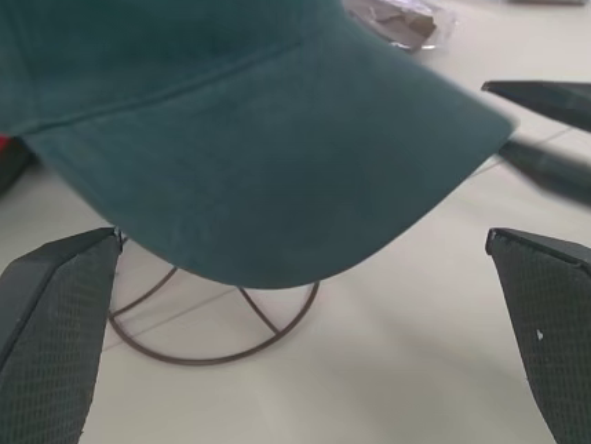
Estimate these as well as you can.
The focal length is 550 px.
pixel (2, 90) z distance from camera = 192 millimeters
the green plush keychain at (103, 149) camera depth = can't see any green plush keychain
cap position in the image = (159, 47)
